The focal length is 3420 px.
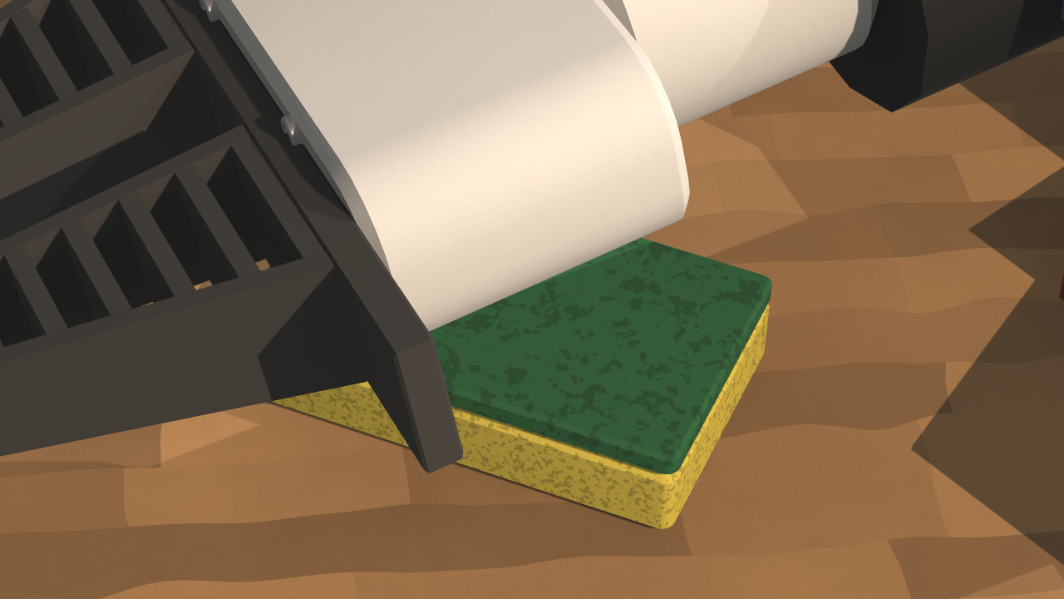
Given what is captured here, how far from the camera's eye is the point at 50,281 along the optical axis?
0.491m

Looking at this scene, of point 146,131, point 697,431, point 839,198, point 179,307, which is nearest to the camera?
point 179,307

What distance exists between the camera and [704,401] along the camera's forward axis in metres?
0.753

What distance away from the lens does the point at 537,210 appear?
1.573 ft

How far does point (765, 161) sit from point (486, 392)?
0.130m

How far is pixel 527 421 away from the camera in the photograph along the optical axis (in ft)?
2.458

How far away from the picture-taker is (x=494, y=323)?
0.768m

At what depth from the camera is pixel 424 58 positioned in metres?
0.489

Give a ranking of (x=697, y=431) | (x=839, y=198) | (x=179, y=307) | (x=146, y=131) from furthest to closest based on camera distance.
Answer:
(x=839, y=198), (x=697, y=431), (x=146, y=131), (x=179, y=307)

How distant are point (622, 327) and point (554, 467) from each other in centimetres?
3.7

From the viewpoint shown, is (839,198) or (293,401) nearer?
(293,401)

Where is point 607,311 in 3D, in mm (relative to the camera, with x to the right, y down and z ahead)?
(17, 3, 772)

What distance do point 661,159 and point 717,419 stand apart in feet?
0.949

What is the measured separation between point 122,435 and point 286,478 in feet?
0.129

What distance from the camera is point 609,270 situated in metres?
0.782

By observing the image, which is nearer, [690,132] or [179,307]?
[179,307]

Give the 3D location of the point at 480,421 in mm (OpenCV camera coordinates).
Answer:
(-11, 27, 756)

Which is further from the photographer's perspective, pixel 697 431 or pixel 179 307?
pixel 697 431

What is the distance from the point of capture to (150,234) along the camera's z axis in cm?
48.0

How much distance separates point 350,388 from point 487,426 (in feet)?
0.109

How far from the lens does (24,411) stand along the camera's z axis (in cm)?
47.5

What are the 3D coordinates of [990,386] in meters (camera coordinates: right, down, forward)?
(0.106, 0.020, 0.794)

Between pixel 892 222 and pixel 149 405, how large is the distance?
1.260 feet
